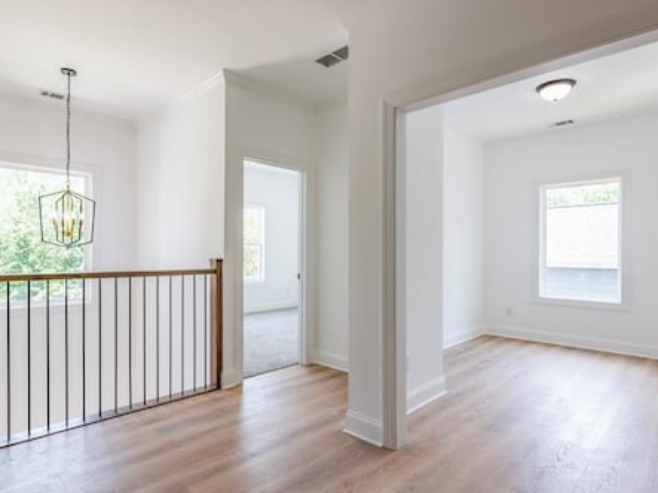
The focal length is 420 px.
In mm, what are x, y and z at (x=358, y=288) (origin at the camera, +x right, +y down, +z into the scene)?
(190, 270, 2727)

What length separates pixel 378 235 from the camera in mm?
2604

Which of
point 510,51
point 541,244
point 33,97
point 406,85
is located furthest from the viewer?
point 541,244

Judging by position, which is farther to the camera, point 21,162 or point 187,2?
point 21,162

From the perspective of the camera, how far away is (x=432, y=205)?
11.6 ft

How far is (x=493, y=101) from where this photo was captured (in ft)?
14.3

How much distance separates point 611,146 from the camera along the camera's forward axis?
4961 millimetres

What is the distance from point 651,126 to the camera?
468cm

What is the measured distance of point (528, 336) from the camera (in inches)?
222

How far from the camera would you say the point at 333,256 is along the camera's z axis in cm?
447

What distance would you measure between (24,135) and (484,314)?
6109 millimetres

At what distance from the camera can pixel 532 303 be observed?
5.62 m

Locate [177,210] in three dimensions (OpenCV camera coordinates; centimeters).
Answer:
(-163, -40, 447)

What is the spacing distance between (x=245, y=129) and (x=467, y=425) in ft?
10.1

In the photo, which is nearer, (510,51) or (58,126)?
(510,51)

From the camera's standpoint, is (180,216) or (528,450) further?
(180,216)

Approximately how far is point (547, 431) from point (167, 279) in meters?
3.93

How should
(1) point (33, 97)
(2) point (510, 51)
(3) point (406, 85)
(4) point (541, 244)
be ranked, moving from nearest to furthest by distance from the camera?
(2) point (510, 51) < (3) point (406, 85) < (1) point (33, 97) < (4) point (541, 244)

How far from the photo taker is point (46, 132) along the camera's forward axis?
179 inches

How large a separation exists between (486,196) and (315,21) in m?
4.05

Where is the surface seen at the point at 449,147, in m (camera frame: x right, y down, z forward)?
(1.51, -1.25, 5.26)

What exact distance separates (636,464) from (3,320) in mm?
5487

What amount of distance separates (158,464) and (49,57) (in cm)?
323
